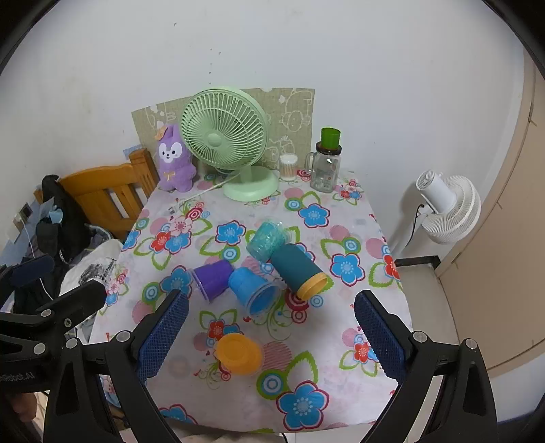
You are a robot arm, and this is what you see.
(1) Check: the purple cup located at (211, 279) nearer than 900 millimeters to camera? Answer yes or no.
Solution: yes
(2) The blue cup located at (253, 289) — depth?
Solution: 334 millimeters
(3) Give the range difference of the surface at (219, 68) relative to the orange cup located at (238, 354).
Solution: 191 millimeters
(4) Quick check: how far is the orange cup located at (238, 354) from the blue cup located at (253, 289)?
Solution: 110 millimeters
(5) From the camera's point of view, which is nearer: the surface at (220, 316) or the surface at (263, 268)?
Solution: the surface at (220, 316)
